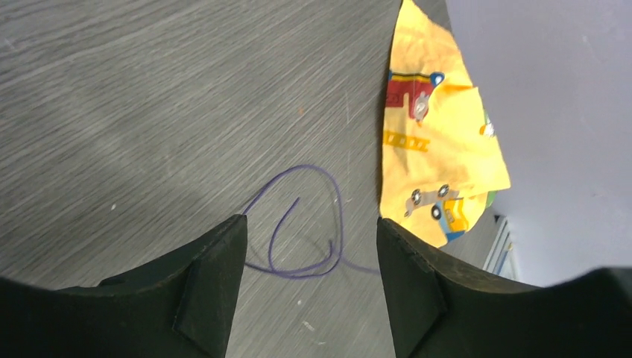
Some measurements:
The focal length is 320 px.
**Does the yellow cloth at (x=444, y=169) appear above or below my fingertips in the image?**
above

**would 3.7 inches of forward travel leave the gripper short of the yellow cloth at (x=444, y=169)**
yes

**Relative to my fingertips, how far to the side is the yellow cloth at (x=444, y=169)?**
5.6 inches to the right

